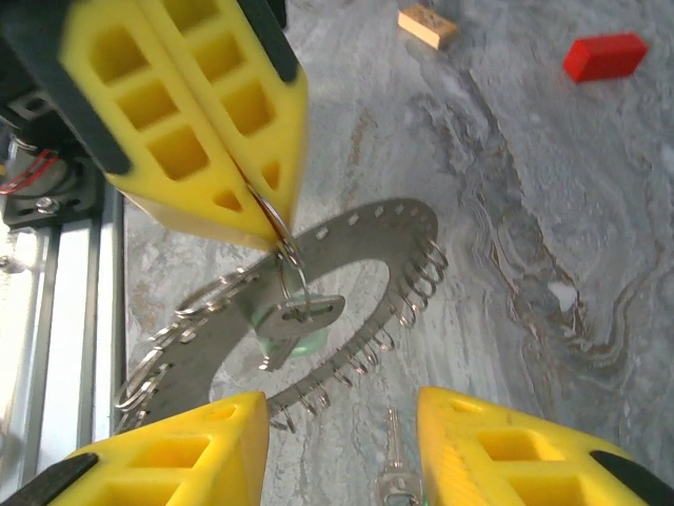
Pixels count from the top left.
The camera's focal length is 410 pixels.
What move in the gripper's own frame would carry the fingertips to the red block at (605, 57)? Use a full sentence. Using the gripper's own axes, the move from the fingertips to the red block at (605, 57) is 24.9 centimeters to the right, 7.5 centimeters up and 35.1 centimeters forward.
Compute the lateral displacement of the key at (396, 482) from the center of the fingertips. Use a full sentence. With respect to the gripper tips, the lateral displacement of the key at (396, 482) is 3.1 centimeters to the right.
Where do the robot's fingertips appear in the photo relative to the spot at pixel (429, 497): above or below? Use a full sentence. The robot's fingertips appear above the spot at pixel (429, 497) in the photo.
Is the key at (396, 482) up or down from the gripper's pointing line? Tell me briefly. The gripper should go down.
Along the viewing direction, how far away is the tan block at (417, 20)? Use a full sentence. The tan block at (417, 20) is at a depth of 43.3 centimeters.
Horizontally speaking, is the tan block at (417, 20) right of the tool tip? Yep.
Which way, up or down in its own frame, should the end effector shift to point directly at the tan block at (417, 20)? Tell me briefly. Go up.
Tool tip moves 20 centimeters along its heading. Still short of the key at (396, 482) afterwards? Nope.
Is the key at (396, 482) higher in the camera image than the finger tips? Nope.
